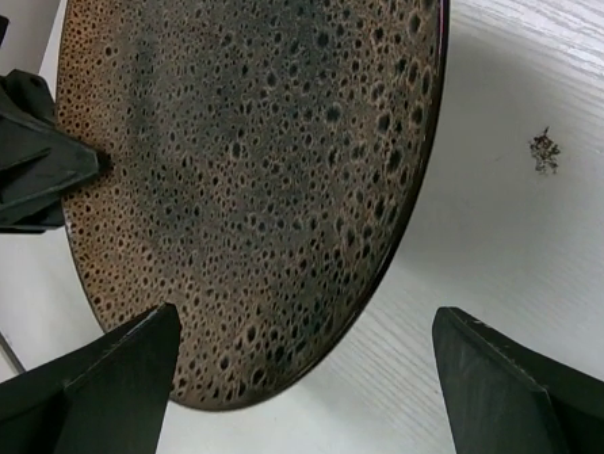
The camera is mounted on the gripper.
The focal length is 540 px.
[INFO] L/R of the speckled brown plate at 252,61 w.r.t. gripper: left
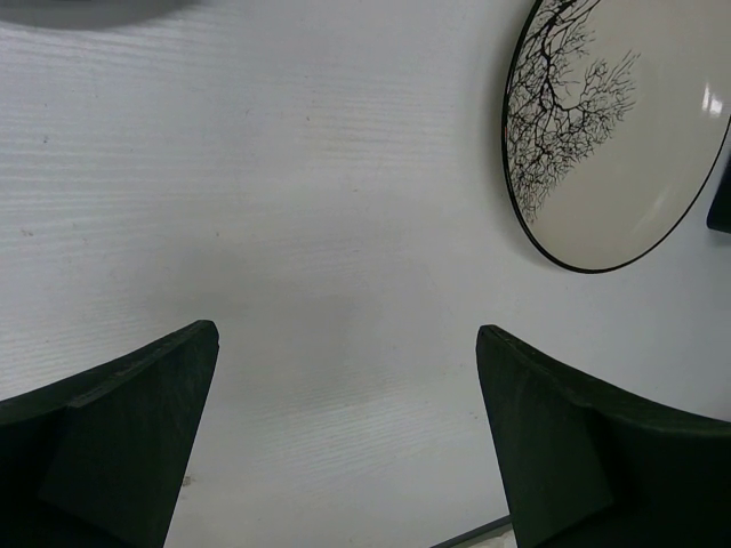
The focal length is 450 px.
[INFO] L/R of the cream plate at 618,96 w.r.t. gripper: right
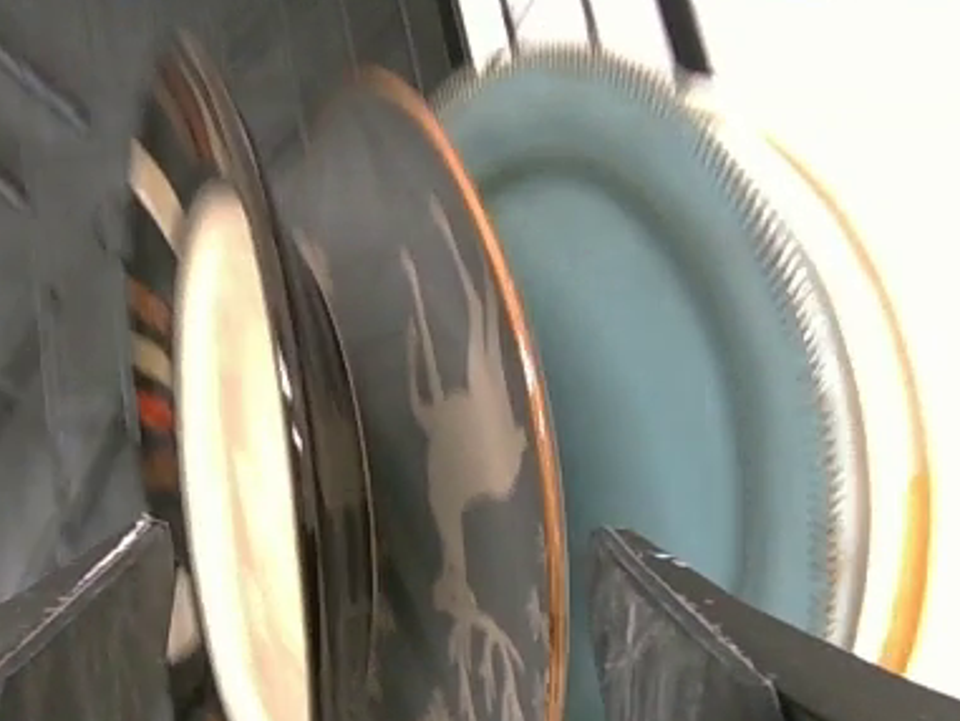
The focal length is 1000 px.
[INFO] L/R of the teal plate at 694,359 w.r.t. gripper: right
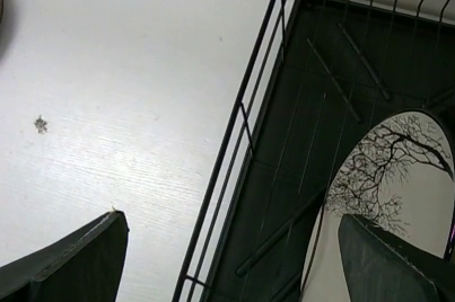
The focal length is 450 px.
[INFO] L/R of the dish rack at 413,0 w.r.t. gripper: right
